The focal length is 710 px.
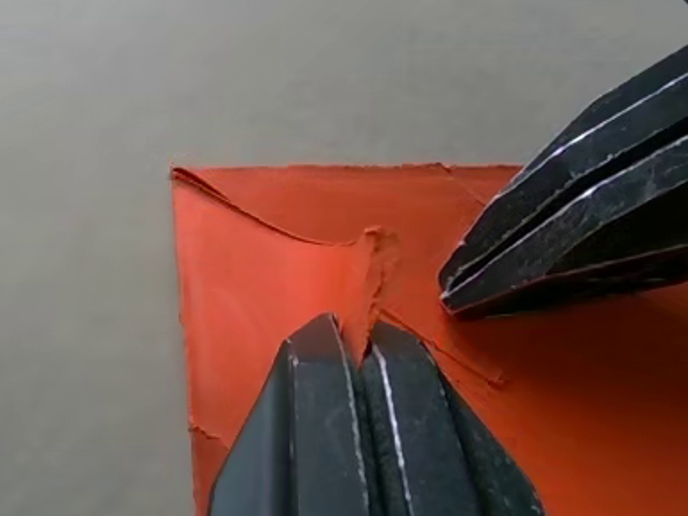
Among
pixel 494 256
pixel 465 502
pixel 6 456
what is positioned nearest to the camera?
pixel 465 502

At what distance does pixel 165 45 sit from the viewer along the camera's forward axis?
0.165 meters

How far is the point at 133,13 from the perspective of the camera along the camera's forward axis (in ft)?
0.556

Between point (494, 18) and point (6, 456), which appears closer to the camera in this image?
point (6, 456)

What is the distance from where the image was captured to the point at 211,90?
15.8 cm

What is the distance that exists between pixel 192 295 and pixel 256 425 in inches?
2.23

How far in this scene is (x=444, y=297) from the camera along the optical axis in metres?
0.127

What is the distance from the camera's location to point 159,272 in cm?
12.6

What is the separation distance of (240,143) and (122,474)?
0.075 metres

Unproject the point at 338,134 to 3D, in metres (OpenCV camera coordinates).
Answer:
(-0.001, -0.027, 0.157)

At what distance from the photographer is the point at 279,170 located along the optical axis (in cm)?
14.6

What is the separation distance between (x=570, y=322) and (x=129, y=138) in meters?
0.094

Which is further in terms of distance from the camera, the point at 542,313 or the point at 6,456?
the point at 542,313

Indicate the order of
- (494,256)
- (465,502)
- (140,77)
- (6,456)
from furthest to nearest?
(140,77), (494,256), (6,456), (465,502)

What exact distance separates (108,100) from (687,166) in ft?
0.367

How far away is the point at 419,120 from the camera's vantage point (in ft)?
0.538

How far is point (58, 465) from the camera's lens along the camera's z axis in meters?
0.101

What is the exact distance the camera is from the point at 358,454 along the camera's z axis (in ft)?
0.218

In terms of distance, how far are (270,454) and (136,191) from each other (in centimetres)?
8.5

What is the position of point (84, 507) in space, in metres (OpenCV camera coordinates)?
(-0.038, 0.036, 0.098)

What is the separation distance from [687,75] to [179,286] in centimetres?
9.3

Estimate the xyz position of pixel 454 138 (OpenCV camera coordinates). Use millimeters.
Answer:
(24, -27, 162)

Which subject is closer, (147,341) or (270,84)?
(147,341)
